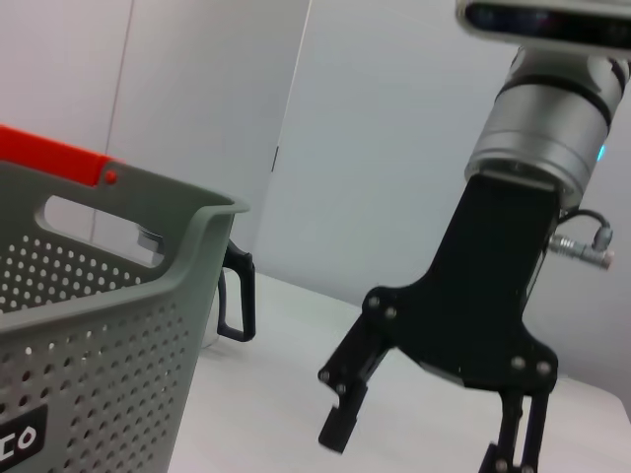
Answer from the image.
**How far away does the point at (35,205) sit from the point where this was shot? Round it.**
0.44 m

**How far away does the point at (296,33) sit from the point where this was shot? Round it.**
0.93 m

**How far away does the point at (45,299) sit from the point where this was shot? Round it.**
0.44 m

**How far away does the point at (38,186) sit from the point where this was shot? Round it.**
0.43 m

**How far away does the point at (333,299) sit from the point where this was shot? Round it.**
0.96 m

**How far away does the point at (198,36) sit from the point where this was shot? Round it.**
0.71 m

